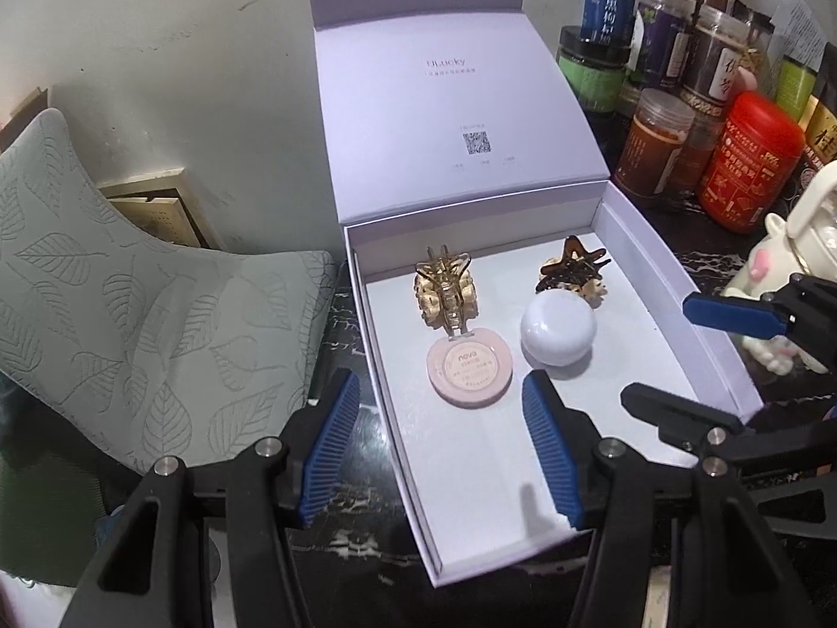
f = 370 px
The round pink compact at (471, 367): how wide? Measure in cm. around 5.5 cm
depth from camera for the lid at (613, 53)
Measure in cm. around 26.6 cm
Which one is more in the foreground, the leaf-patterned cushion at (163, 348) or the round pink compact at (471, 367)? the round pink compact
